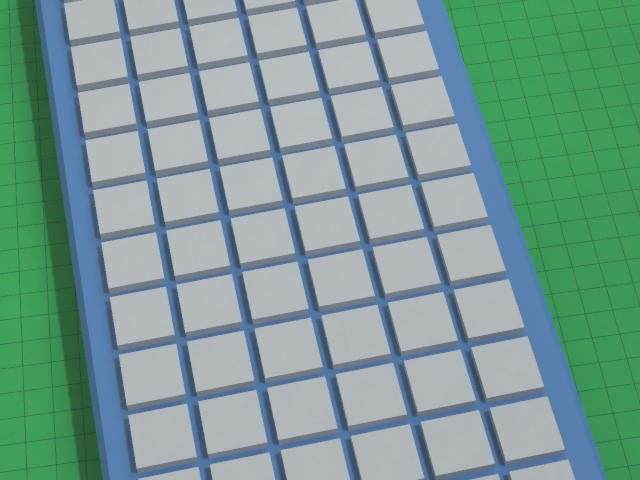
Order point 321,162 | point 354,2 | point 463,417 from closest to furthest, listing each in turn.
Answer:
point 463,417 → point 321,162 → point 354,2

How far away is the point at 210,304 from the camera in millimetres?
425

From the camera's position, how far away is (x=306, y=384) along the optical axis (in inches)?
16.14

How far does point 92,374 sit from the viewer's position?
417 millimetres

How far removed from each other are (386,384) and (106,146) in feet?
0.38

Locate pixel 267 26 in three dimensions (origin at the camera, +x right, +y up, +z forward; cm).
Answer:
(-1.7, 6.8, 48.1)

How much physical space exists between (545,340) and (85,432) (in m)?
0.13

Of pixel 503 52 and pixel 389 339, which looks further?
pixel 503 52

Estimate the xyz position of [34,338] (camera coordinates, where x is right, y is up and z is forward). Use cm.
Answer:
(-8.3, -2.9, 44.0)

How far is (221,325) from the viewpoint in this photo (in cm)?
42.1

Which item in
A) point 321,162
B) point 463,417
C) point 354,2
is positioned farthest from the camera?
point 354,2

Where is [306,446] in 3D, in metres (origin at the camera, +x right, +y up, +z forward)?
(-0.004, -0.055, 0.400)

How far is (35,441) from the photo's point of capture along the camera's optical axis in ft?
1.38

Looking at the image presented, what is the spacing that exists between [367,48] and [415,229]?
70mm

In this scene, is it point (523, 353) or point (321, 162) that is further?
point (321, 162)

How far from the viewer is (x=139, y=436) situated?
0.40 metres

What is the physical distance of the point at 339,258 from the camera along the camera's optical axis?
43.2cm

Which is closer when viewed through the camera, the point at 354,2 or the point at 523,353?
the point at 523,353

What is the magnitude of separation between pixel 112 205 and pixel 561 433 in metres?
0.15

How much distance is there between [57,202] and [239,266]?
68mm

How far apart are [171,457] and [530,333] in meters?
0.10

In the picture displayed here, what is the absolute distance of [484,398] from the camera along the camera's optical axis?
41.0 centimetres

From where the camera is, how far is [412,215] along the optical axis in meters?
0.44
